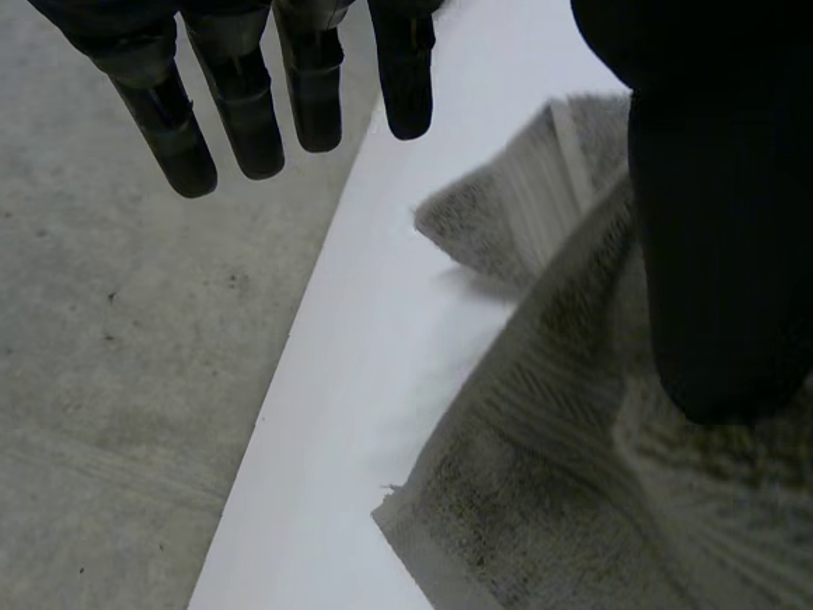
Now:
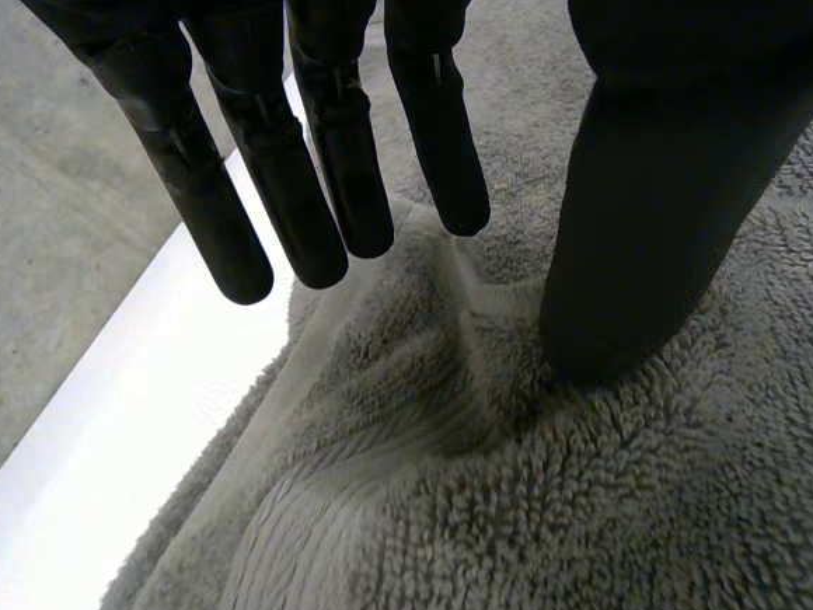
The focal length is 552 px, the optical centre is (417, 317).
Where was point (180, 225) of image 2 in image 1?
[243, 462]
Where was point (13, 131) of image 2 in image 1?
[41, 420]
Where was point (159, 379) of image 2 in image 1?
out of view
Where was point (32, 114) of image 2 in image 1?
[60, 393]
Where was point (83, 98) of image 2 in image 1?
[111, 357]
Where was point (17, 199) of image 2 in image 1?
[56, 499]
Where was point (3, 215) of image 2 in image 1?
[43, 524]
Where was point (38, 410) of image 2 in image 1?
out of view
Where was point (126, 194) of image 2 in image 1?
[177, 447]
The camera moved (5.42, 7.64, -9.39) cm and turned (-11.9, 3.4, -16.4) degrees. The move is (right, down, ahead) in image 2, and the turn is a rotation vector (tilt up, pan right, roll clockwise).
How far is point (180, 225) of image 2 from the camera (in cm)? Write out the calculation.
Same point in image 1: (243, 462)
Lens distortion: small
With the camera's turn undone = (243, 462) rotated by (11.9, -3.4, 16.4) degrees = (193, 289)
Parallax in y = 289 - 225 = 64 px
Pixels from centre = 289 - 317 = -28 px
Depth = (focal length * move down - pixels from centre * move ahead) / parallax = (552 * 7.64 - (-28) * (-9.39)) / 64 = (4217.28 - 262.92) / 64 = 3954.36 / 64 = 61.8 cm
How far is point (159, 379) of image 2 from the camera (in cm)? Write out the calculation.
Same point in image 1: out of view, so can't triangulate
Estimated depth: about 43.0 cm
